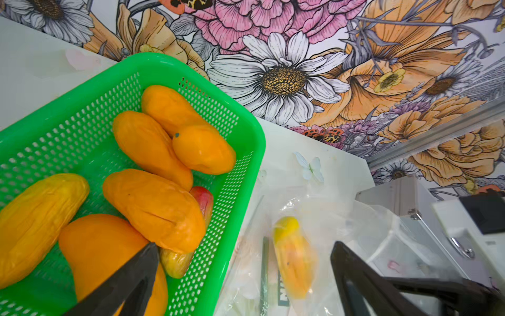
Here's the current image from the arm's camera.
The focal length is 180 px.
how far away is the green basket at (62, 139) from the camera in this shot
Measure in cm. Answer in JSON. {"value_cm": 21.5}
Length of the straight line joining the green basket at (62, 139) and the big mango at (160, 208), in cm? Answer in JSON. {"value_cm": 14.6}
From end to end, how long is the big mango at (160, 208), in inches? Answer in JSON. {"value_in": 5.5}
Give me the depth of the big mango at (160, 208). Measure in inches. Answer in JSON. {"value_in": 8.0}
